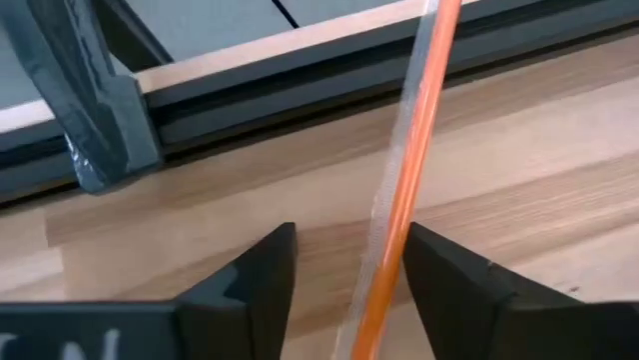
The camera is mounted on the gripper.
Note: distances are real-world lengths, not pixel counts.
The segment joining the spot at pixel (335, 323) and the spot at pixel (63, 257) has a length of 3.3 in.
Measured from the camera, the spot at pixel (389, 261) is 3.5 in away.
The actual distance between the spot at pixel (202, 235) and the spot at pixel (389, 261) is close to 2.2 in.
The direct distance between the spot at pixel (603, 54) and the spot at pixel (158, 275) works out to 6.2 in.
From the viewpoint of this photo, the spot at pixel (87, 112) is 2.8 in away.
